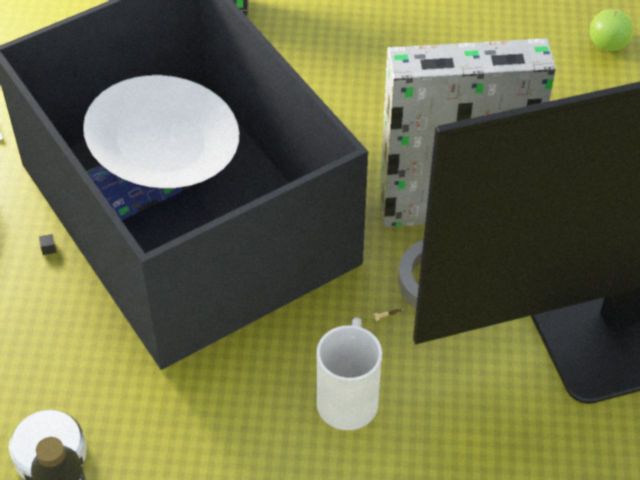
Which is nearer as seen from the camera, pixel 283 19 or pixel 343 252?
pixel 343 252

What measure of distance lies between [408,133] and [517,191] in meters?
0.29

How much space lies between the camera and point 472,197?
50.92 inches

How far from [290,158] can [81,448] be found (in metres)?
0.48

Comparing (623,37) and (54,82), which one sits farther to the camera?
(623,37)

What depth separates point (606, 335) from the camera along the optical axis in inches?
62.96

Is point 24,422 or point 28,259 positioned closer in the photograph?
point 24,422

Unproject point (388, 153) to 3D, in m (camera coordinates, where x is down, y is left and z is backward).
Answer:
(-0.108, -0.085, -1.601)

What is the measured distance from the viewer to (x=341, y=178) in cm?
151.3

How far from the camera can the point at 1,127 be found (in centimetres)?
182.8

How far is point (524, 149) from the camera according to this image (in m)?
1.26

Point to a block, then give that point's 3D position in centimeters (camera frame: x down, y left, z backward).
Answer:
(47,244), at (0.6, 35.5, -167.5)

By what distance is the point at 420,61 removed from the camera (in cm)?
151.5

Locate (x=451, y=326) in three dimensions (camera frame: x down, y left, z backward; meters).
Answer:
(0.099, -0.151, -1.473)

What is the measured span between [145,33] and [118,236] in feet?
1.30

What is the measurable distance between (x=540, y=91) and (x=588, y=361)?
33.5 cm

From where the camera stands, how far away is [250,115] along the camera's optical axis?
69.81 inches

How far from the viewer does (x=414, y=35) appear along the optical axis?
1.95 metres
